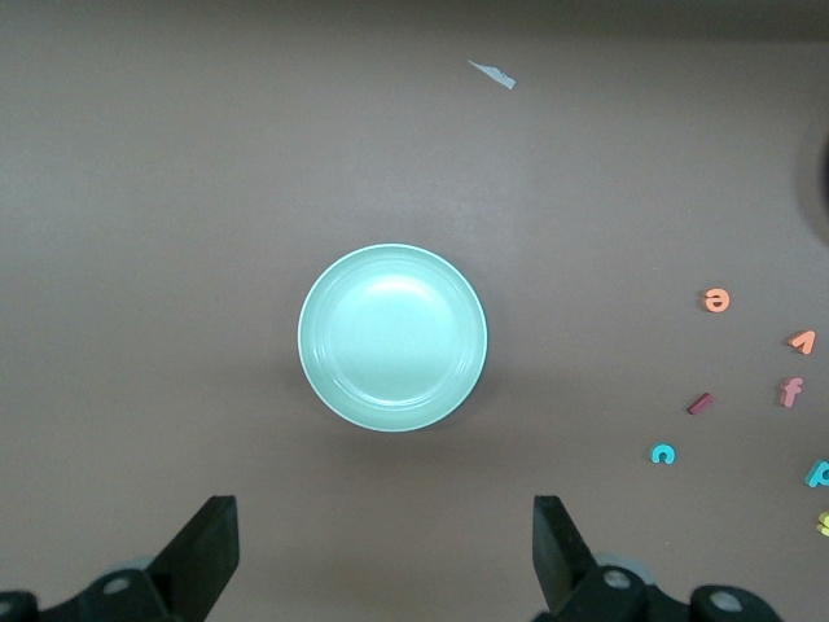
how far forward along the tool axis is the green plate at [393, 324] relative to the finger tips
37.9 cm.

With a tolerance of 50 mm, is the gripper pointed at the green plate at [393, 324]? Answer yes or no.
Yes.

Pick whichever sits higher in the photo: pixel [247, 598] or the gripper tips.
The gripper tips.

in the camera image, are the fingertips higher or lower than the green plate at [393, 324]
Lower.

